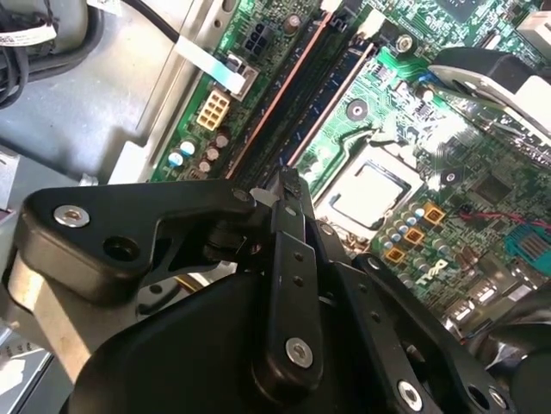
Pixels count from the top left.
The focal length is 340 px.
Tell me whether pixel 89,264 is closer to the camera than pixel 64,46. yes
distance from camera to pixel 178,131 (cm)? 19.1 cm
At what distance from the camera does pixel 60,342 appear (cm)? 6.3 cm
